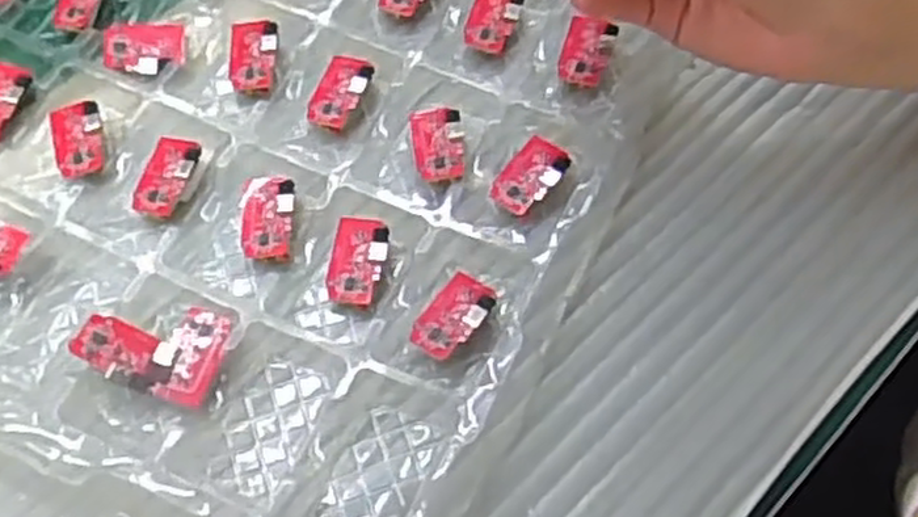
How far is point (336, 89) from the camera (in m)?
0.403
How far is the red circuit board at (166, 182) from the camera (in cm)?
38.4
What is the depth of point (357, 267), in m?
0.369
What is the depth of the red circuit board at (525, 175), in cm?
38.7
